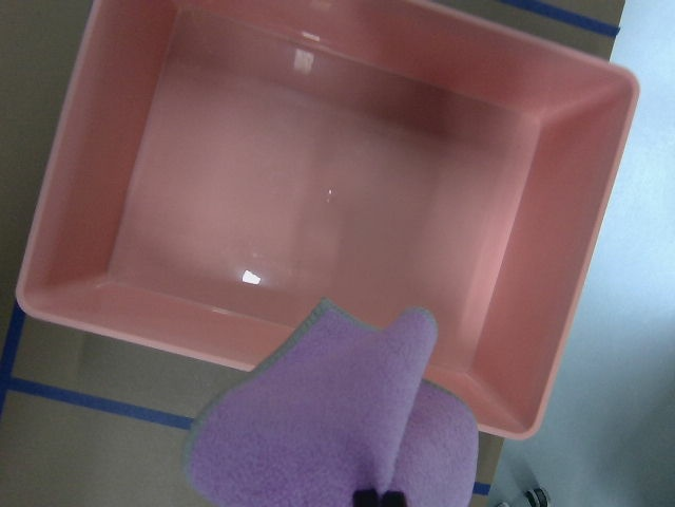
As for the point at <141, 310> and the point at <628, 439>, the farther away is the point at <628, 439>.
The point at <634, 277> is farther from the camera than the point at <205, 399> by seven hundred fifty-five millimetres.
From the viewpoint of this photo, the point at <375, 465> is one hundred forty-seven millimetres away.
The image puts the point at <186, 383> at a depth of three hundred eighty-four millimetres.
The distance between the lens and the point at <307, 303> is three hundred eighty-eight millimetres.
